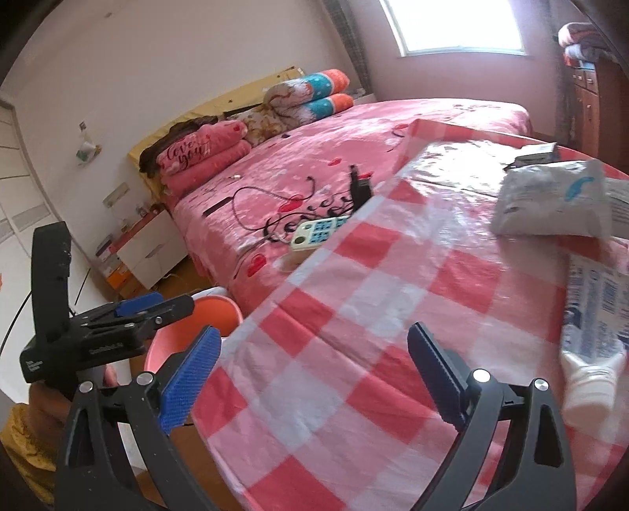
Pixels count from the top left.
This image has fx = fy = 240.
In this photo, does the spot at pixel 335,401 lie less than 370 mm from the point the shot was taken from?
[a] No
[b] Yes
b
In this photo, does the spot at pixel 510,345 lie less than 90 mm from the point the shot was taken from?
[a] No
[b] Yes
a
In this photo, does the spot at pixel 396,130 lie less than 410 mm from the point the shot was taken from?
[a] No
[b] Yes
a
In this photo, does the spot at pixel 317,140 lie less than 600 mm from the point the shot was taken from?
[a] Yes
[b] No
b
